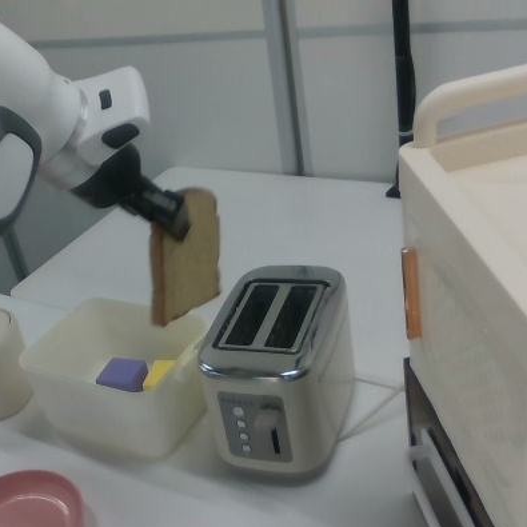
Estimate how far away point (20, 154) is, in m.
0.651
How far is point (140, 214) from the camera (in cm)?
83.1
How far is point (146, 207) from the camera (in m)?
0.817
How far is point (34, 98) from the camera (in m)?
0.661
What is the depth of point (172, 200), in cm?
79.5
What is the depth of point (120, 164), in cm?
76.3
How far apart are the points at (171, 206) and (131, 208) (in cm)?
4.5
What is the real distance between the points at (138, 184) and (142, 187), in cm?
0.7
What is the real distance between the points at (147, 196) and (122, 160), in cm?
5.2
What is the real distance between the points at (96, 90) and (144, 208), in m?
0.144
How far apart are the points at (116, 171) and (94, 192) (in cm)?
3.0
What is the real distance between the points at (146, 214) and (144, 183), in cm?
4.8
